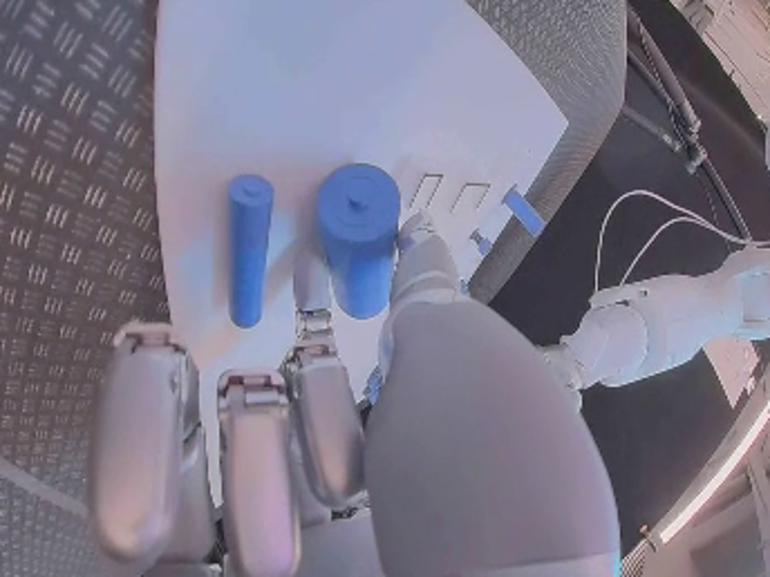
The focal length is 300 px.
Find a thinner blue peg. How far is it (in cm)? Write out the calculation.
Position in the image: (249, 249)
Edge pixels: (250, 175), (250, 327)
Apparent size = 327 − 175 = 152 px
Actual size ≈ 5.0 cm
Depth = focal length × actual size ÷ apparent size = 300 × 5.0 ÷ 152 = 9.9 cm
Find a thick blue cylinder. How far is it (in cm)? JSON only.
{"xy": [359, 235], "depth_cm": 11.1}
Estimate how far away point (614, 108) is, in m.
0.389
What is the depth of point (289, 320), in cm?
16.6
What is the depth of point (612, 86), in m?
0.295
